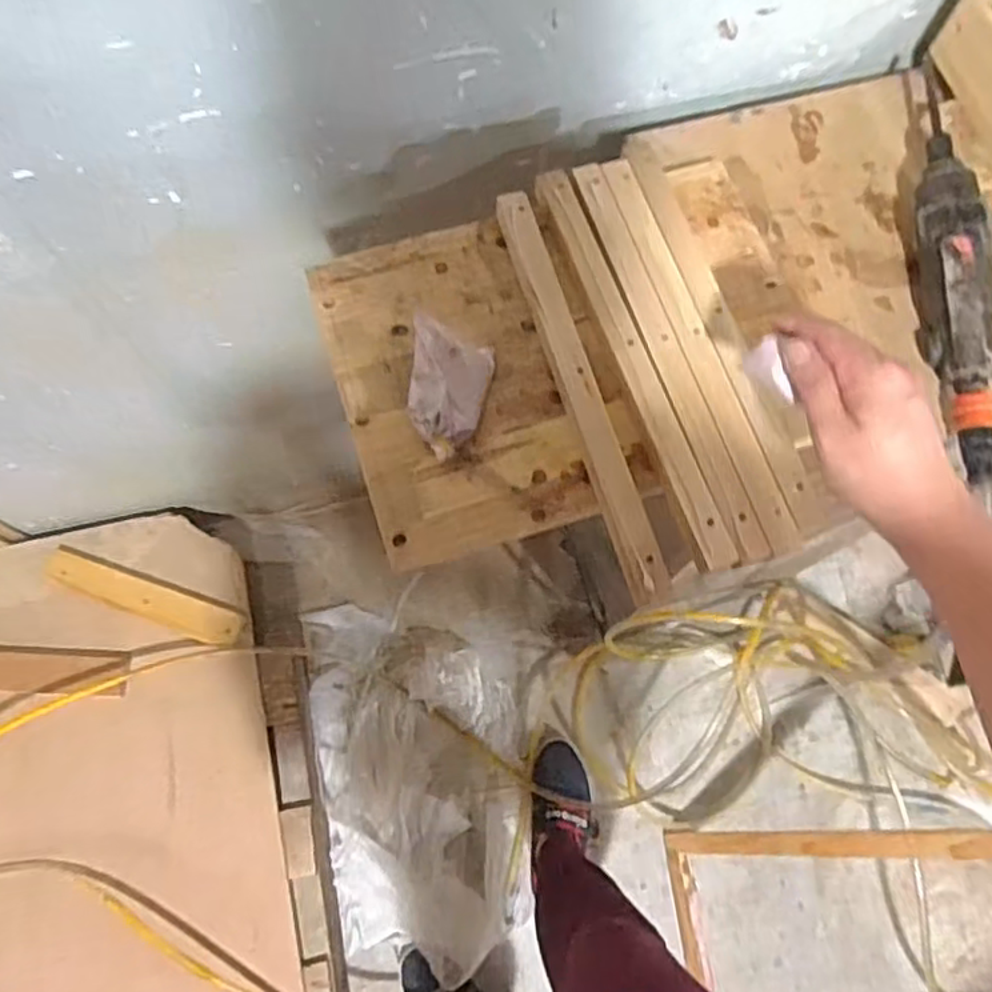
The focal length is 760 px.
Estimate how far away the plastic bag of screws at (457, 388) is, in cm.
50.4
